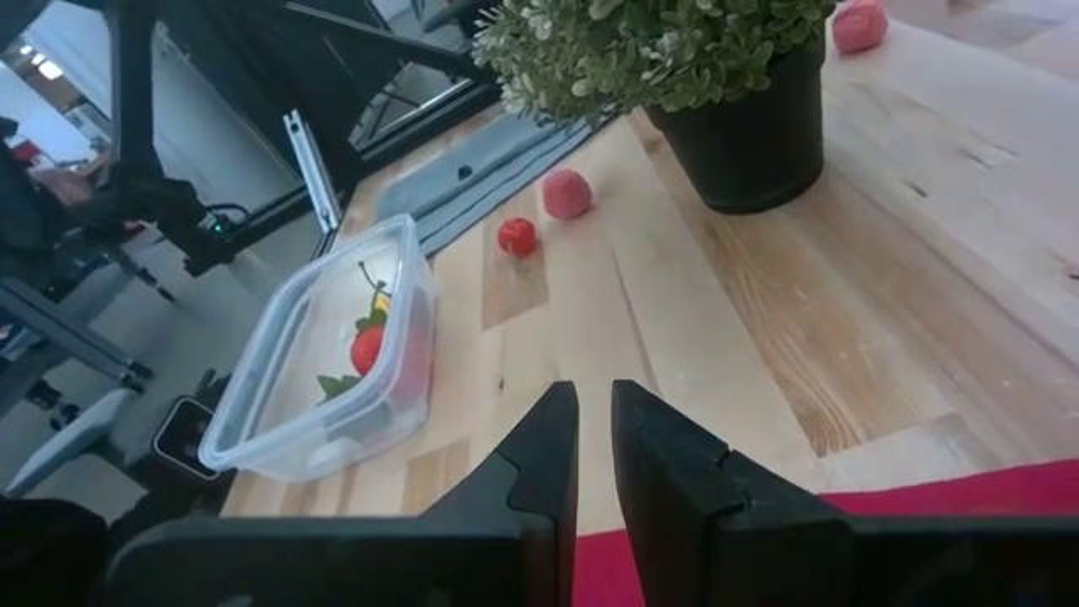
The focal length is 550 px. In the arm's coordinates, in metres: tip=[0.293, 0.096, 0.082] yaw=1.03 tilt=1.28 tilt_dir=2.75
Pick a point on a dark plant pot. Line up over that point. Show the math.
Dark plant pot: pixel (747, 142)
Where the gripper would land: (722, 601)
Gap right in the image ≈ 0.068 m
Gap up in the image ≈ 0.169 m
Image right, in the arm's axes = (cos(yaw), sin(yaw)) = (cos(1.03), sin(1.03)) = (0.515, 0.857)
Image up, in the arm's axes = (-sin(yaw), cos(yaw)) = (-0.857, 0.515)
Move = gap right · image right + gap up · image up = 0.068 · (0.515, 0.857) + 0.169 · (-0.857, 0.515) = (-0.110, 0.145) m
New position = tip + move = (0.293, 0.096) + (-0.110, 0.145) = (0.183, 0.241) m
Length of the move = √((-0.110)² + 0.145²) = 0.182 m
Lined up to begin with (within 0.02 m)? 0.182 ≥ 0.02, so no
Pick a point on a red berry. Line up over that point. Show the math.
Red berry: pixel (358, 353)
Where the gripper would land: (722, 601)
Gap right in the image ≈ -0.159 m
Gap up in the image ≈ 0.147 m
Image right, in the arm's axes = (cos(yaw), sin(yaw)) = (cos(1.03), sin(1.03)) = (0.515, 0.857)
Image up, in the arm's axes = (-sin(yaw), cos(yaw)) = (-0.857, 0.515)
Move = gap right · image right + gap up · image up = -0.159 · (0.515, 0.857) + 0.147 · (-0.857, 0.515) = (-0.208, -0.061) m
New position = tip + move = (0.293, 0.096) + (-0.208, -0.061) = (0.085, 0.035) m
Length of the move = √((-0.208)² + (-0.061)²) = 0.217 m
Lined up to begin with (within 0.02 m)? 0.217 ≥ 0.02, so no
